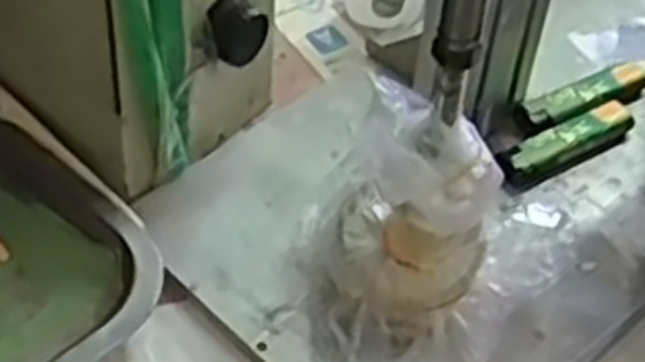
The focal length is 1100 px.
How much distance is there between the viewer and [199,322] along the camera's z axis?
0.489 meters

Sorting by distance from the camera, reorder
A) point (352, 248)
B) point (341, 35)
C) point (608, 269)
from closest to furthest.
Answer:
point (352, 248), point (608, 269), point (341, 35)

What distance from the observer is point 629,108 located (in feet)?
1.961

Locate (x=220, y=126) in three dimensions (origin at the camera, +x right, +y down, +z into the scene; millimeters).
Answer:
(-51, -28, 555)

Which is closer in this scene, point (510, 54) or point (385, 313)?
point (385, 313)

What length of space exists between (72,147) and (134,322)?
0.103m

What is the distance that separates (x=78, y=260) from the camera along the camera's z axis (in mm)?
489

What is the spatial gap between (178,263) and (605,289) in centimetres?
19.6

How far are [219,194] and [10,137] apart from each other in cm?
10.2

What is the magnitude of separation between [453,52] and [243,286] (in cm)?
17.3

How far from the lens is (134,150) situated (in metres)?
0.502

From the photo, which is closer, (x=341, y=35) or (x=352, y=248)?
(x=352, y=248)

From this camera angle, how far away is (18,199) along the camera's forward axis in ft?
1.676

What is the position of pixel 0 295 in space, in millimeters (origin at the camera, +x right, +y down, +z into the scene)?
(-140, 50, 479)

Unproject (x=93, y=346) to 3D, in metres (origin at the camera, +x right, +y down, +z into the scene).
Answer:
(-0.092, 0.066, 0.442)

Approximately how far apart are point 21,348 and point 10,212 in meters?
0.073

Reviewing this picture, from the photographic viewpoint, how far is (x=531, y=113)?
565mm

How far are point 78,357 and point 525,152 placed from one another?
9.52 inches

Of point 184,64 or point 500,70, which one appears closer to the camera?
point 184,64

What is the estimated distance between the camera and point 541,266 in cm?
48.6

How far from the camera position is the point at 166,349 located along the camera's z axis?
0.480m

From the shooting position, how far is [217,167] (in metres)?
0.550

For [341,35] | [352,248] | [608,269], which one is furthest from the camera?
[341,35]
